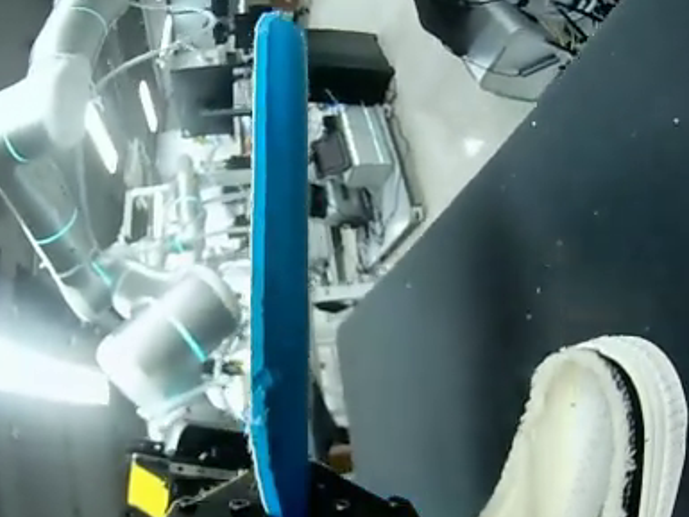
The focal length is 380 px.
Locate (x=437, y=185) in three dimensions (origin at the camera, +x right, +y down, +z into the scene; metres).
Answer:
(0.433, -0.349, 1.707)

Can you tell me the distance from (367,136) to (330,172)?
0.294 m

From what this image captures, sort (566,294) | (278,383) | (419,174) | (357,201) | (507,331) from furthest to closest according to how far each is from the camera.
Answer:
(357,201)
(419,174)
(507,331)
(566,294)
(278,383)

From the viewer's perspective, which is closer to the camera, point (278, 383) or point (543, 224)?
point (278, 383)

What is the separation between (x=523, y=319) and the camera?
0.746 ft

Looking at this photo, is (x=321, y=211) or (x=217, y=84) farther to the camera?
(x=321, y=211)

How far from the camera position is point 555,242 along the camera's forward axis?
198mm

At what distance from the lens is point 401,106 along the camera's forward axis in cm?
195.0

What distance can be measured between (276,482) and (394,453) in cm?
43.3

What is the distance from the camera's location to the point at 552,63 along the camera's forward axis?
0.763m

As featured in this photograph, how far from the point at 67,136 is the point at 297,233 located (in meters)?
0.496

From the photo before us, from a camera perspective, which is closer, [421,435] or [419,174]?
[421,435]

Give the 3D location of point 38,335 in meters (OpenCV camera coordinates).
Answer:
(-2.789, 0.574, 2.589)

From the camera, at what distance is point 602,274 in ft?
0.539

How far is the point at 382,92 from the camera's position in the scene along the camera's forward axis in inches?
81.41

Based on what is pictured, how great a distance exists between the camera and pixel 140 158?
4785 mm

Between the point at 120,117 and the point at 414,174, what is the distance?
4391 mm

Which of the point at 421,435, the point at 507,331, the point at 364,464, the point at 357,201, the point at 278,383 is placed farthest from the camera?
the point at 357,201

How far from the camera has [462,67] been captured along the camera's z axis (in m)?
1.383

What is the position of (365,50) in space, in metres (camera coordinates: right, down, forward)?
(0.164, -1.234, 1.996)

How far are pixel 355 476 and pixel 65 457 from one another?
3840mm

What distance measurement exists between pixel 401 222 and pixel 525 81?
1149 millimetres

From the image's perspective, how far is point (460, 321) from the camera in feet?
0.995
